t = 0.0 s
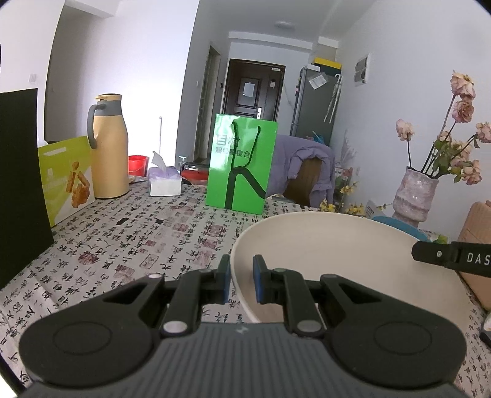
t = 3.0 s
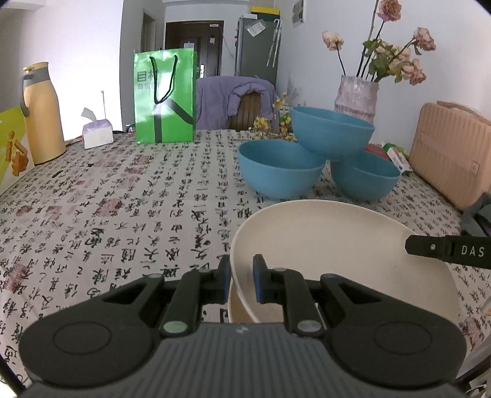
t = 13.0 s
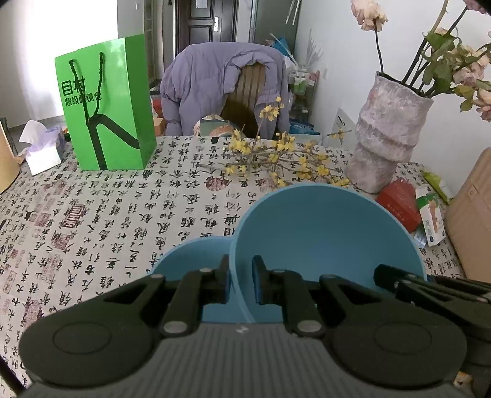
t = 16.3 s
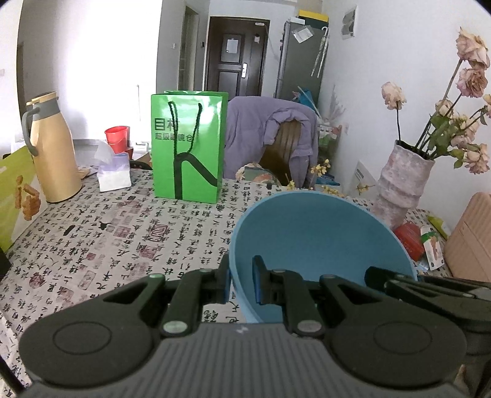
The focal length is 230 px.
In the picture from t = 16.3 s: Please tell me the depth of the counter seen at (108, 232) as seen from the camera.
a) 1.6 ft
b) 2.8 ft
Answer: a)
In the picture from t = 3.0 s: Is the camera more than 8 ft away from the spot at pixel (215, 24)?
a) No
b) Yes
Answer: b)
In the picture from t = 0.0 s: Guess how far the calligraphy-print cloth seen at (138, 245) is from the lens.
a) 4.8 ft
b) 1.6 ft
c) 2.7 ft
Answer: b)
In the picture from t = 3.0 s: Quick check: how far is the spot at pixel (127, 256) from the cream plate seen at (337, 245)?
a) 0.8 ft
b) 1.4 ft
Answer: a)
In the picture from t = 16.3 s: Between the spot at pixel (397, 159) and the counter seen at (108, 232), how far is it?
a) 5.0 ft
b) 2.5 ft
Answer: b)
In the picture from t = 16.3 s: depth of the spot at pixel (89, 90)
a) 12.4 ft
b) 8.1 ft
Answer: b)
